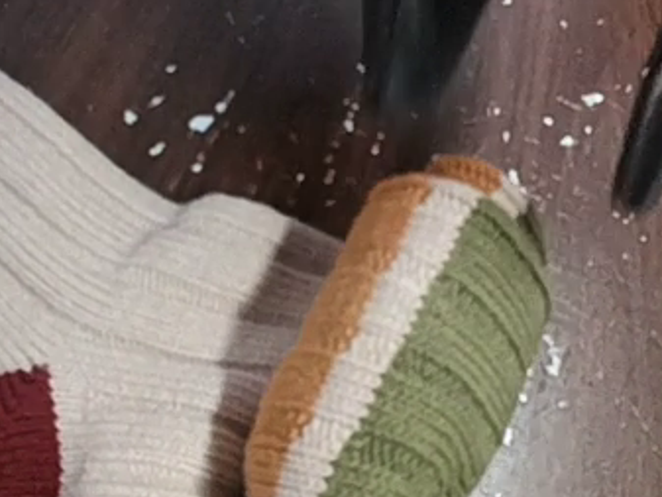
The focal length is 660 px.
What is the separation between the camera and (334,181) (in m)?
0.142

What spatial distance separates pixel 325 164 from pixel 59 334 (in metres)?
0.068

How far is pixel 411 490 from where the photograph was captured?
0.254ft

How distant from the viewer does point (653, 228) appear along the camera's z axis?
163mm

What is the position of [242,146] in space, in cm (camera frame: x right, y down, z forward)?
(-1.9, -2.2, 14.0)

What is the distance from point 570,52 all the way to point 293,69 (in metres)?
0.090

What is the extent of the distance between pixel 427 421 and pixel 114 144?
0.288 ft

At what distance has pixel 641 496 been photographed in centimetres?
12.8

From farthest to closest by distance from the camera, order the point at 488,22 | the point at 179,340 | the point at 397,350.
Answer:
the point at 488,22
the point at 179,340
the point at 397,350

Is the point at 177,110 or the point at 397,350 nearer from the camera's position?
the point at 397,350

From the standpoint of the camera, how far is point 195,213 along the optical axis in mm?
123

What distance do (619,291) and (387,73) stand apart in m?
0.087

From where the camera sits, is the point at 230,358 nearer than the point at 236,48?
Yes

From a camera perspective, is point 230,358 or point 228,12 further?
point 228,12

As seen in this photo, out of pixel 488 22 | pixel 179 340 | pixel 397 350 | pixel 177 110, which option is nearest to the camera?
pixel 397 350

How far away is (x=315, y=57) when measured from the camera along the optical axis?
156 millimetres

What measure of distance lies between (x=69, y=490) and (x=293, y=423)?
38 mm

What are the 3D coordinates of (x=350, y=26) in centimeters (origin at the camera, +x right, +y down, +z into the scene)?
(0.5, -5.7, 16.4)

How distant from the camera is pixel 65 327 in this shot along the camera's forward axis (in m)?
0.103

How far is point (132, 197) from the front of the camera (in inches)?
4.74

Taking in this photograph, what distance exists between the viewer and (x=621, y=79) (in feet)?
0.613

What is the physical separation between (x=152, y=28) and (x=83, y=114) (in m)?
0.030

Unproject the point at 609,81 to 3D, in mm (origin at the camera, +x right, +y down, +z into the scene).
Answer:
(85, -50, 184)
